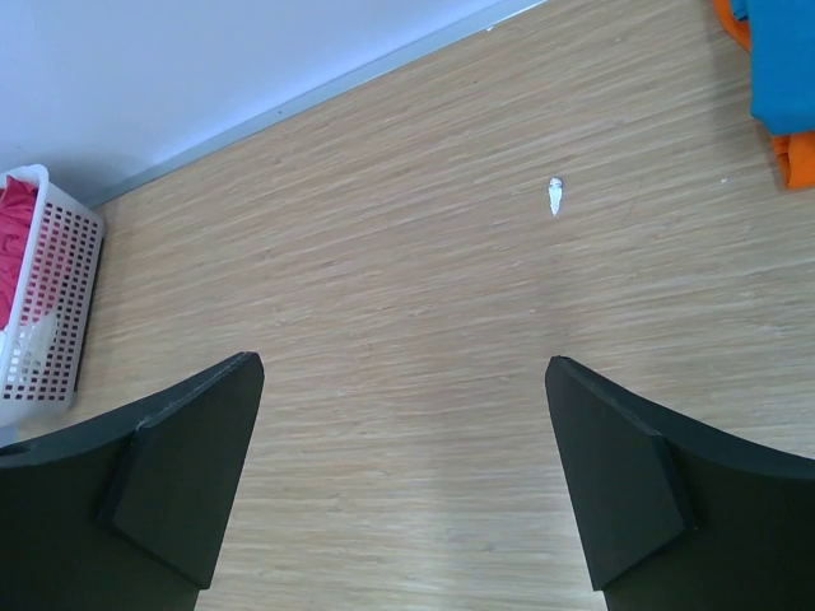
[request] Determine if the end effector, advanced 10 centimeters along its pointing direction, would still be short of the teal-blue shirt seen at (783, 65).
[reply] Yep.
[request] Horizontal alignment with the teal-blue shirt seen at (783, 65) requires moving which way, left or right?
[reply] I'm going with right.
